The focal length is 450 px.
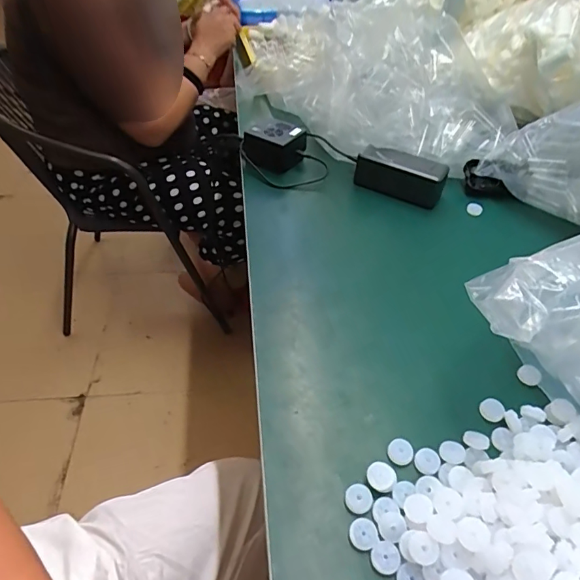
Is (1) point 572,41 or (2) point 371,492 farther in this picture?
(1) point 572,41

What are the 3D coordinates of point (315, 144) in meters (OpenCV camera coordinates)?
(0.046, -0.256, 0.801)

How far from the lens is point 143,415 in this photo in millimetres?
1243

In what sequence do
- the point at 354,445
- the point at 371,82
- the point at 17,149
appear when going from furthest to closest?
1. the point at 17,149
2. the point at 371,82
3. the point at 354,445

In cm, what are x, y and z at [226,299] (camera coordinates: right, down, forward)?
(-20.0, 3.0, 144.0)

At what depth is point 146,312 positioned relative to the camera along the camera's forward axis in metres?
1.688

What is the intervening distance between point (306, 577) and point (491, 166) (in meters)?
0.631

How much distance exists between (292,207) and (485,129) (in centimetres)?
35.6

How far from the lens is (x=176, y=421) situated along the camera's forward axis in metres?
1.237

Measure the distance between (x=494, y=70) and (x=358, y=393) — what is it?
68.2 centimetres

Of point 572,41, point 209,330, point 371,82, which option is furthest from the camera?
point 209,330

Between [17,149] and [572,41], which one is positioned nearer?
[572,41]

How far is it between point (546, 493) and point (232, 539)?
357 mm

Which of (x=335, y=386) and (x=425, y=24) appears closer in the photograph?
(x=335, y=386)

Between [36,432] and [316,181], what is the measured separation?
0.998 metres

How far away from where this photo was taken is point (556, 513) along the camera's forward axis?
33.2 centimetres

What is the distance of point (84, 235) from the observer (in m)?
1.851

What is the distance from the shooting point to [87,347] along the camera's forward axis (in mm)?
1529

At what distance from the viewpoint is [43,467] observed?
1.134m

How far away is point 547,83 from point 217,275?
957 millimetres

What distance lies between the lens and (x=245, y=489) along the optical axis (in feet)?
1.913

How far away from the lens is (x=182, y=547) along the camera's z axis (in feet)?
1.663

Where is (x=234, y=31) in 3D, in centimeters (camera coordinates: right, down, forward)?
(-16.3, -75.7, 132.7)
